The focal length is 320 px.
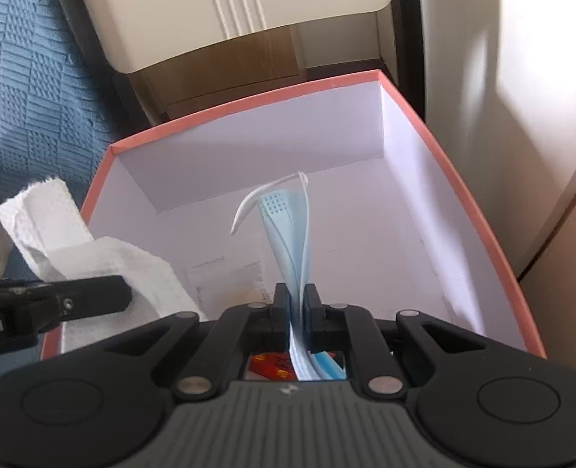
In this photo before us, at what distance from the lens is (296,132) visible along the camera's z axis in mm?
324

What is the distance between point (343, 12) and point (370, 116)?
0.110 metres

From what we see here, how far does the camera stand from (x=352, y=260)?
0.296m

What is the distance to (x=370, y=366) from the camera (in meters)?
0.063

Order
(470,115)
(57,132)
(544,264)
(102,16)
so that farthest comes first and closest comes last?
(470,115) > (57,132) > (544,264) > (102,16)

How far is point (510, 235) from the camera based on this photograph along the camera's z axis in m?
0.325

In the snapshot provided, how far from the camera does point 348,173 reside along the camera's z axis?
1.168ft

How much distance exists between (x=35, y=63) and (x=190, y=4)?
202 millimetres

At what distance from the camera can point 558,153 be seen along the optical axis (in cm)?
20.5

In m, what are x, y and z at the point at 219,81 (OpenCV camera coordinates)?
(-0.170, -0.368, 0.721)

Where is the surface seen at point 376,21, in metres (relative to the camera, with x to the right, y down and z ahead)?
(0.316, -0.765, 0.967)

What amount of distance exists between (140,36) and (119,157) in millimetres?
132

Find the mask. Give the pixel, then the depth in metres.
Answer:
(289, 232), 0.138 metres

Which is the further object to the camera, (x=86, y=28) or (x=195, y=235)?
(x=195, y=235)

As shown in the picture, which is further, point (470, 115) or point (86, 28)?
point (470, 115)

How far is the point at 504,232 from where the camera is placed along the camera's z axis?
1.119ft

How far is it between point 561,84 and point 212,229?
0.375m

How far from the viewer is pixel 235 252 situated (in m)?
0.329
